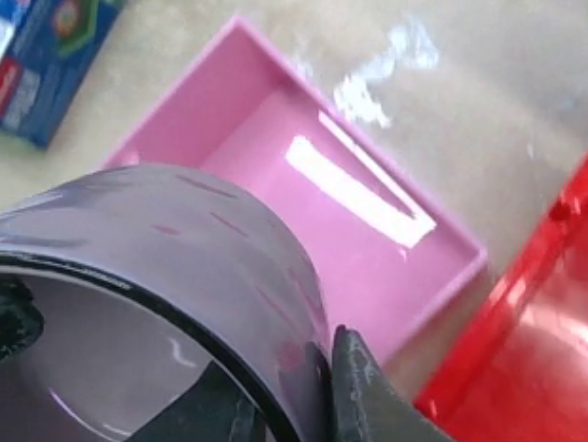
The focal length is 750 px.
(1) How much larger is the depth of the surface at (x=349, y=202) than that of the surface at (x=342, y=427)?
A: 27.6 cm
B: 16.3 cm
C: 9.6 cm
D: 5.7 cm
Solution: A: 27.6 cm
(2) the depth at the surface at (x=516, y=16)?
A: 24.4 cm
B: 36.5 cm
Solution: B: 36.5 cm
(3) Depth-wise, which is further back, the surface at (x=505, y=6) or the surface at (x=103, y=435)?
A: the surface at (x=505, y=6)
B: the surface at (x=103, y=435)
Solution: A: the surface at (x=505, y=6)
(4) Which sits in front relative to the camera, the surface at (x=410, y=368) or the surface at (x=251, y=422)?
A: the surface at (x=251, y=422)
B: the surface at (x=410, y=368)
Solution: A: the surface at (x=251, y=422)
